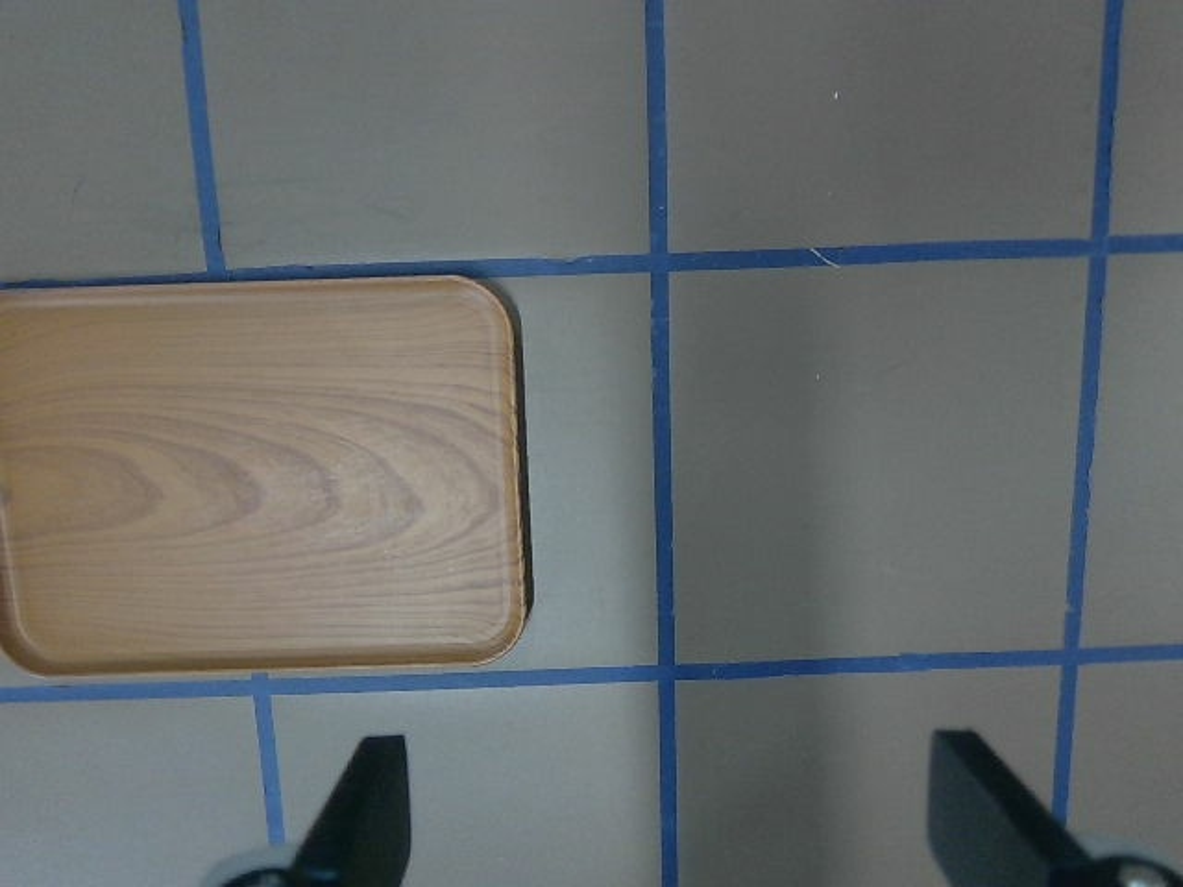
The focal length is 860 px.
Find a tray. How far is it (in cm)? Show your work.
Location: (261, 475)
Edge pixels: (253, 282), (264, 667)
Apparent span = sqrt((264 - 253)^2 + (667 - 282)^2) = 385 px
Actual span: about 22.4 cm
Distance from the camera = focal length * actual span / apparent span = 860 * 22.4 / 385 = 50.0 cm
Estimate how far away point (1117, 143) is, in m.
0.462
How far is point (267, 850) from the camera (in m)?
0.532
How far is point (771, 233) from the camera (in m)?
0.469
